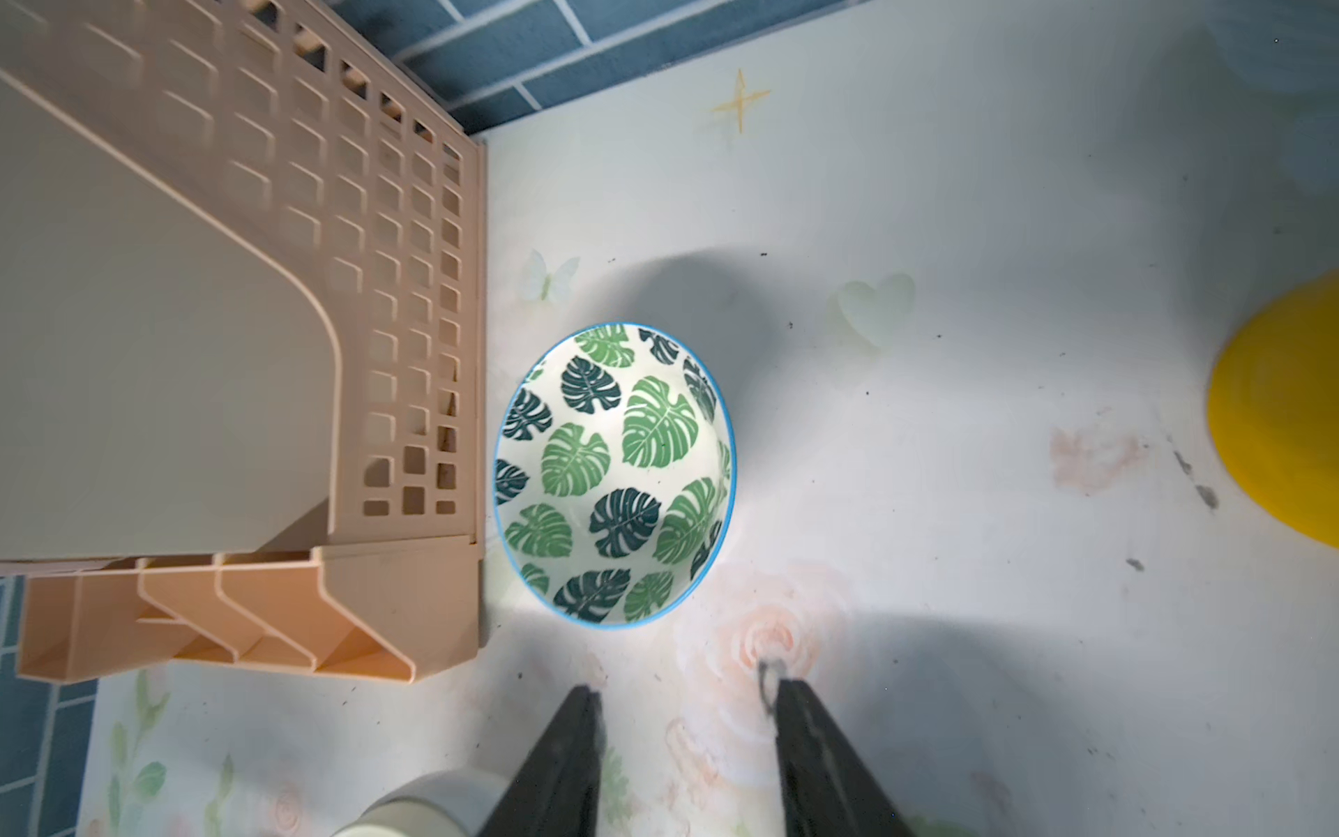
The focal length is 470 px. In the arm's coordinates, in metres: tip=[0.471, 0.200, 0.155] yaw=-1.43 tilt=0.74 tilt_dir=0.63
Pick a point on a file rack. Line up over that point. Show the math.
File rack: pixel (406, 290)
Spot straight below the gripper: (797, 600)
Offset right in the picture ≈ -0.200 m
Offset up in the picture ≈ 0.152 m
Picture right, in the arm's axes = (cos(yaw), sin(yaw)) = (cos(-1.43), sin(-1.43)) = (0.140, -0.990)
Picture up, in the arm's axes = (-sin(yaw), cos(yaw)) = (0.990, 0.140)
Move = offset right × picture right + offset up × picture up = -0.200 × (0.140, -0.990) + 0.152 × (0.990, 0.140) = (0.122, 0.219) m
New position = tip + move = (0.471, 0.200) + (0.122, 0.219) = (0.593, 0.419) m
Length of the move = √(0.122² + 0.219²) = 0.251 m
Lined up before moving (within 0.02 m)? 0.251 ≥ 0.02, so no
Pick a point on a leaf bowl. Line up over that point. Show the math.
Leaf bowl: pixel (614, 475)
Spot straight below the gripper: (797, 600)
Offset right in the picture ≈ -0.096 m
Offset up in the picture ≈ 0.057 m
Picture right, in the arm's axes = (cos(yaw), sin(yaw)) = (cos(-1.43), sin(-1.43)) = (0.140, -0.990)
Picture up, in the arm's axes = (-sin(yaw), cos(yaw)) = (0.990, 0.140)
Move = offset right × picture right + offset up × picture up = -0.096 × (0.140, -0.990) + 0.057 × (0.990, 0.140) = (0.043, 0.103) m
New position = tip + move = (0.471, 0.200) + (0.043, 0.103) = (0.514, 0.303) m
Length of the move = √(0.043² + 0.103²) = 0.112 m
Lined up before moving (within 0.02 m)? 0.112 ≥ 0.02, so no
